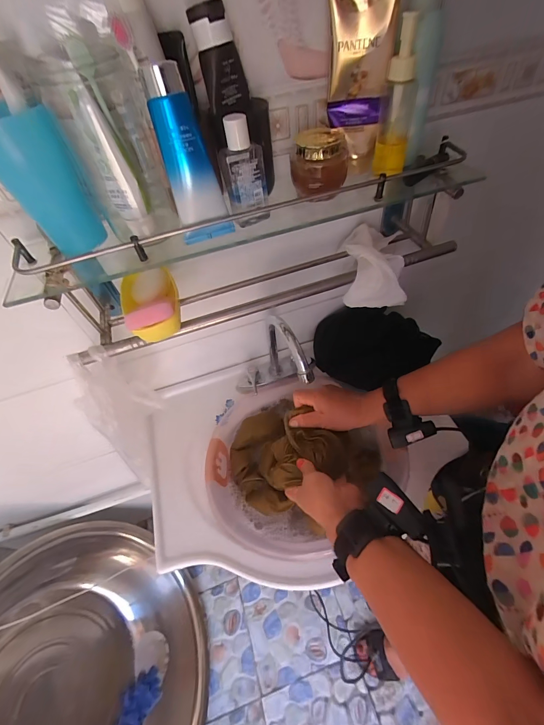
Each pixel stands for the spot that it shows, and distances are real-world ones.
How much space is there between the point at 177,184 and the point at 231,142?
0.071 m

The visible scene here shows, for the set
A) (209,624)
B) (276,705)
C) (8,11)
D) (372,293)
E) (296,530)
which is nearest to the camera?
(8,11)

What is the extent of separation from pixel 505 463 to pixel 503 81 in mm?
533

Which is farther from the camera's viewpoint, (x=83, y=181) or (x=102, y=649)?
(x=102, y=649)

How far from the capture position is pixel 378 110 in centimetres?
37.1

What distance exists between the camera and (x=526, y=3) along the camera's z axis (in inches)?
13.98

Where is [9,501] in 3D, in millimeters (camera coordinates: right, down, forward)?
(-696, 364, 898)

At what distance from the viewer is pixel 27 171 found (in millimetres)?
314

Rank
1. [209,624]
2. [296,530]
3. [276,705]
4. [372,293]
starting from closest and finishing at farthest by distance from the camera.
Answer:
[372,293] → [296,530] → [276,705] → [209,624]

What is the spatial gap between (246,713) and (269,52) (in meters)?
1.497

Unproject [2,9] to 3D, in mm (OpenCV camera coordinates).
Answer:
(-240, -317, 274)

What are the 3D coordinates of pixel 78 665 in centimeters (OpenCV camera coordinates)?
(-55.4, 86.7, 99.2)

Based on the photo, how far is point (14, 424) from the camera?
70.7 cm

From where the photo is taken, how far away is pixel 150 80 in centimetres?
27.1

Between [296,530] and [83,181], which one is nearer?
[83,181]

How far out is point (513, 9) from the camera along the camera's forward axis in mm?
357

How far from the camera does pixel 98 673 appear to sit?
101.3cm

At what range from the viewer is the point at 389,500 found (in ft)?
1.155

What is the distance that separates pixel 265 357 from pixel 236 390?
0.336 feet

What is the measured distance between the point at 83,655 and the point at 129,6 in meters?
1.451

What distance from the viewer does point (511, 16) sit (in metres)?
0.363

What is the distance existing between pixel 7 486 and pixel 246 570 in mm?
706

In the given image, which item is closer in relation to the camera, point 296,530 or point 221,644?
point 296,530
